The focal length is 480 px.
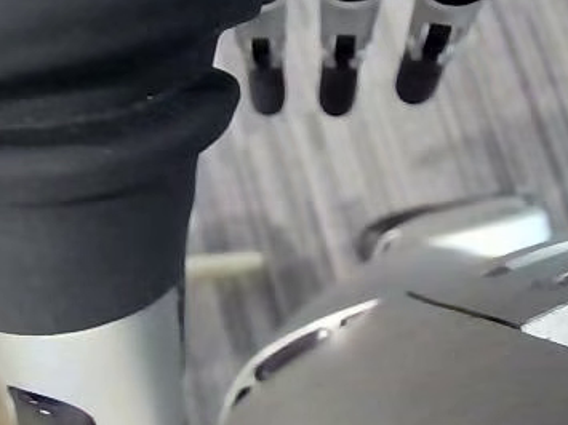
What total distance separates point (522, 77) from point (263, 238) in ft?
1.18

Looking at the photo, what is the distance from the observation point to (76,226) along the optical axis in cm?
5.9

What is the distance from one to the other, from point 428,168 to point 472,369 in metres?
0.49

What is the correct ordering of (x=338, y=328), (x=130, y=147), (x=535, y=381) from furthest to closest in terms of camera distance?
(x=338, y=328) > (x=535, y=381) > (x=130, y=147)

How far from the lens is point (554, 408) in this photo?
0.282 ft

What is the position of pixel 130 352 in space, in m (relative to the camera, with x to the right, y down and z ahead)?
(-0.022, 0.020, 0.072)

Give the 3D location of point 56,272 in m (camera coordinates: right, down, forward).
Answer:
(-0.028, 0.007, 0.063)

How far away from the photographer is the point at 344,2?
140 mm

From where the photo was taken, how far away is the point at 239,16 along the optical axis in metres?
0.06

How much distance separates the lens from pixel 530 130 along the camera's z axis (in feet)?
1.71

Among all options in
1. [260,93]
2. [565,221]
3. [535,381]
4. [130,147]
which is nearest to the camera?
[130,147]

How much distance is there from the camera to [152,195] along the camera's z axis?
61 millimetres

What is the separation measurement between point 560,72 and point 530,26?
6.4cm

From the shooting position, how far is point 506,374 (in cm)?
8.9

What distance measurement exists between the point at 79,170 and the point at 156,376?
0.120ft

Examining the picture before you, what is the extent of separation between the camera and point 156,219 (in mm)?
64

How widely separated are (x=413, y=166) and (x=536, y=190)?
136mm

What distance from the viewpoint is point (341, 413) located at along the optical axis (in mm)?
132

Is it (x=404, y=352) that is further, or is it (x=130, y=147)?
(x=404, y=352)

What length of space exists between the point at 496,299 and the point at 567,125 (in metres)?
0.48

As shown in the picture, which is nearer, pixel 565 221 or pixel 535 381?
pixel 535 381

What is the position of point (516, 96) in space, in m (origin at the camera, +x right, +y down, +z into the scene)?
(0.262, -0.131, 0.529)

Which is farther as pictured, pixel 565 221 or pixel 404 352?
pixel 565 221
